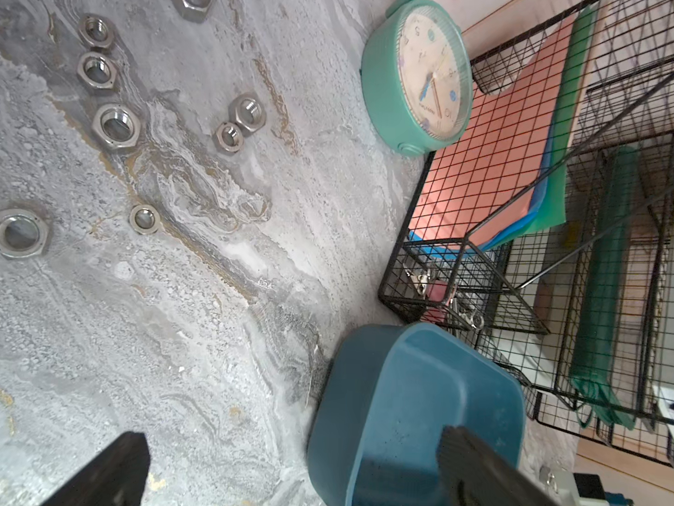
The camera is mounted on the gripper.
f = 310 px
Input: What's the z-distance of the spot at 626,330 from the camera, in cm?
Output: The spot at 626,330 sits about 33.3 cm away.
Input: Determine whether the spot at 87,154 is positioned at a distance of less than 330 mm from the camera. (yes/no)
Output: Yes
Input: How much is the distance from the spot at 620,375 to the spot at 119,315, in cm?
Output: They're about 42.5 cm apart.
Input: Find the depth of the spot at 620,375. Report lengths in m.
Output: That's 0.324 m.
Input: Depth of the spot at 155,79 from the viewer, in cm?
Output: Roughly 18.5 cm.
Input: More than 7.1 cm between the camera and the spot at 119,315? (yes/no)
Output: Yes
